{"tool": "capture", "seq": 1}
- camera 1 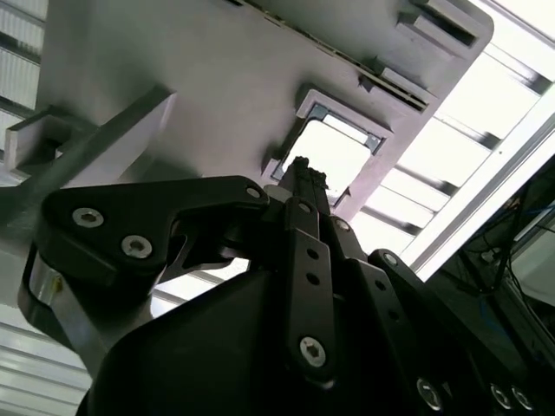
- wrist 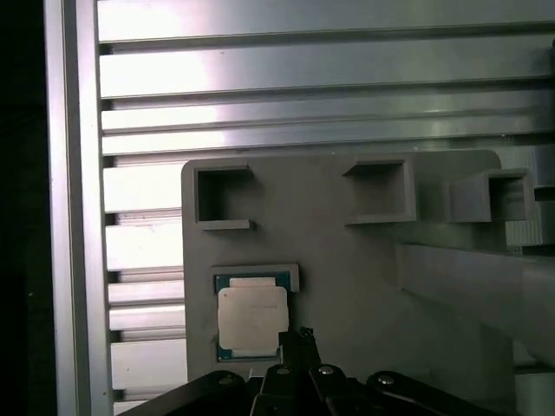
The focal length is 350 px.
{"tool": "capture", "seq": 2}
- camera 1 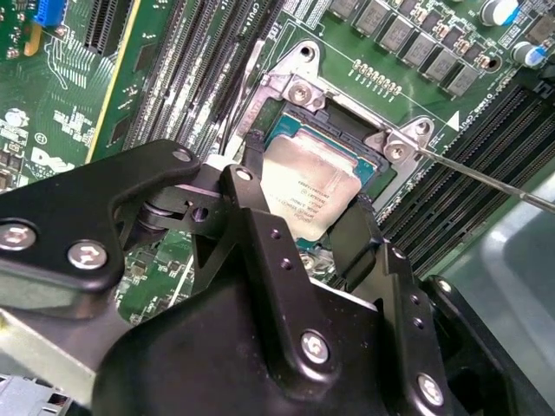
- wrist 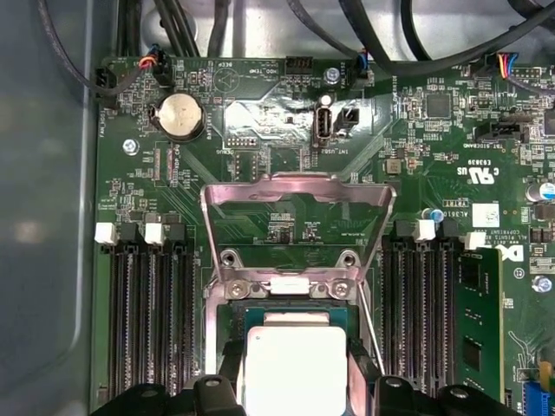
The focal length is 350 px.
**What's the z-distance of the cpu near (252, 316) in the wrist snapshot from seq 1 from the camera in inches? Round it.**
8 inches.

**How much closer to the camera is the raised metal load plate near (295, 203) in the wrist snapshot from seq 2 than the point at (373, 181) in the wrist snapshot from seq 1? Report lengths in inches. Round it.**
3 inches.

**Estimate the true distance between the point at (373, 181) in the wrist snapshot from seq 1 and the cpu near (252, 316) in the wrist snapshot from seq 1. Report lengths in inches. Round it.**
5 inches.

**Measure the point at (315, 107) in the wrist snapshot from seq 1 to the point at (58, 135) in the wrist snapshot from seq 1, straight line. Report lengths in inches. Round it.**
7 inches.

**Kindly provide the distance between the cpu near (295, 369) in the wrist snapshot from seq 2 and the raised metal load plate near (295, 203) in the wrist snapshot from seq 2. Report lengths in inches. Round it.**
3 inches.

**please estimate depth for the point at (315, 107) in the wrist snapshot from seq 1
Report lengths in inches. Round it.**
9 inches.

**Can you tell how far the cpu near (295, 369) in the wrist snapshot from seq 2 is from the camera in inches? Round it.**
6 inches.

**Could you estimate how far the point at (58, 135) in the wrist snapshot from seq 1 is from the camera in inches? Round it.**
9 inches.

